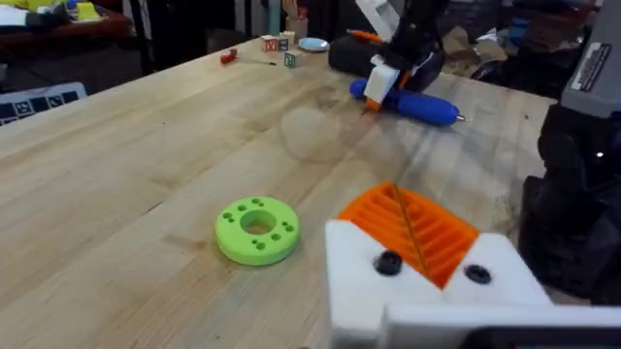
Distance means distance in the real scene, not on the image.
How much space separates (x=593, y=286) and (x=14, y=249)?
572mm

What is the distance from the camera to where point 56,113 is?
565 millimetres

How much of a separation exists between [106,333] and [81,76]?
119.21 inches

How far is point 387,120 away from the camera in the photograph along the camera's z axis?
0.646m

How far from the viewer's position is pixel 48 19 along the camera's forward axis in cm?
119.1

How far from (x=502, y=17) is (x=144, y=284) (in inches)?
72.25

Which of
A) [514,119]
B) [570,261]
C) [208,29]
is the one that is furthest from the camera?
[208,29]

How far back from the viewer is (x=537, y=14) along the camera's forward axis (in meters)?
1.578

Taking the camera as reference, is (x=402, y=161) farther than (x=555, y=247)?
Yes

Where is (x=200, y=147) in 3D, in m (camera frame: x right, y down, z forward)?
(-0.158, -0.045, 0.521)

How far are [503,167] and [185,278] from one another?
19.12 inches

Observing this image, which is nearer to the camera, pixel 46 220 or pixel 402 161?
pixel 46 220

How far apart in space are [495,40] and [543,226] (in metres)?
1.477

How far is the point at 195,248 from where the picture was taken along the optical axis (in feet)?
1.204

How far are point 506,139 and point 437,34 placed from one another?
0.225m

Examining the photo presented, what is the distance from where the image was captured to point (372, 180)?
0.491m

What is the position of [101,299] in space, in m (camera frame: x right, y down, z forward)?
(-0.183, 0.107, 0.313)

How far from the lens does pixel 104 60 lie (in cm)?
300.7

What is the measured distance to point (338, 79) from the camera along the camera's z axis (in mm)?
783

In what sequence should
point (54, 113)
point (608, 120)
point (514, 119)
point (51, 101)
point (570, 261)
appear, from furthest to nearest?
point (51, 101), point (514, 119), point (54, 113), point (570, 261), point (608, 120)

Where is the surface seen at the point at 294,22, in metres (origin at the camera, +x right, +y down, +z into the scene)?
(-0.036, -0.420, 0.956)

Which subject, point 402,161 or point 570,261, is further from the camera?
point 402,161

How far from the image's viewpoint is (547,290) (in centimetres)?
36.2
